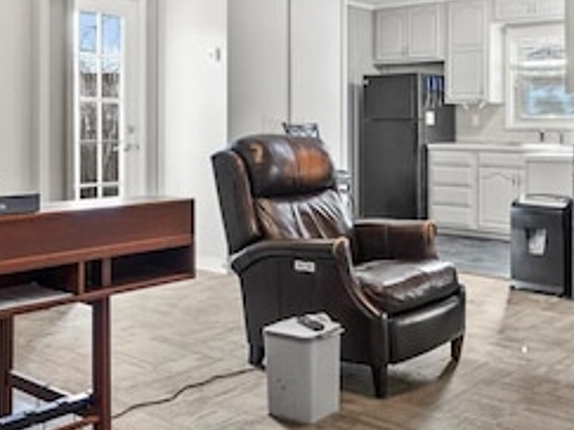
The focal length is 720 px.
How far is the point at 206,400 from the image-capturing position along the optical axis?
10.3ft

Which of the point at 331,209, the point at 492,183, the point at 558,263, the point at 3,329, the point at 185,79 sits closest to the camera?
the point at 3,329

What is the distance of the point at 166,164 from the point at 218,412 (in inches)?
138

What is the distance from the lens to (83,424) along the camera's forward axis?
2369 mm

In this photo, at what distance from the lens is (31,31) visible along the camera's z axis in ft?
15.1

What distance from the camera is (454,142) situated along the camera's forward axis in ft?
24.8

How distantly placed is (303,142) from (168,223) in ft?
5.08

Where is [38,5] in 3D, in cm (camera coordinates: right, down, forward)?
(-149, -130, 458)

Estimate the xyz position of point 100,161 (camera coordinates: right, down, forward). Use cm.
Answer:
(-145, -45, 604)

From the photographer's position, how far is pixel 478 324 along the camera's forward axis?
4.14 metres

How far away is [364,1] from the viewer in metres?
7.73

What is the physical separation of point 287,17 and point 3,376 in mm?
4018

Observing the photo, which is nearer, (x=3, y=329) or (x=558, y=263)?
(x=3, y=329)

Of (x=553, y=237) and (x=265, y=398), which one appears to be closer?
(x=265, y=398)

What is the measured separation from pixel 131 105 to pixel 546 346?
3941 mm

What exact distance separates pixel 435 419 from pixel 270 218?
3.89ft

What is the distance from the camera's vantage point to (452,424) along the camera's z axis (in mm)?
2780

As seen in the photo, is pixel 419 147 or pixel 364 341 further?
pixel 419 147

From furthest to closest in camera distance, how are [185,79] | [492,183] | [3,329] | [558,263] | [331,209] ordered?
[492,183]
[185,79]
[558,263]
[331,209]
[3,329]

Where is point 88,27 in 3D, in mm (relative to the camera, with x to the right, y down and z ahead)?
(-1544, -1510, 5898)

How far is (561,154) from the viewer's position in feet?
20.1

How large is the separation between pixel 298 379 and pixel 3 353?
3.48ft

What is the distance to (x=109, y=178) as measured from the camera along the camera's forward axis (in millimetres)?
6107
